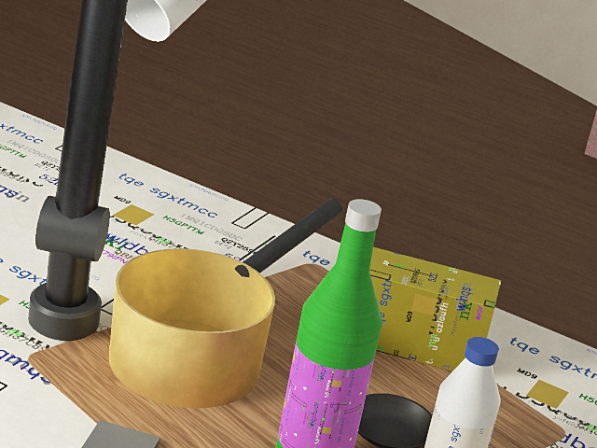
distance from camera to the bowl @ (x=394, y=422)? Give it in metres. Number only. 1.52
Estimate the true distance between the bottle @ (x=467, y=400) and the box @ (x=430, y=308). Give it in metres. Number only. 0.28
Tell me how far it is between the spot at pixel (x=521, y=158) and the bowl @ (x=394, y=422). Give it in metres. Number only. 2.28
Estimate depth: the box @ (x=430, y=308). Give it in metres. Number only. 1.61
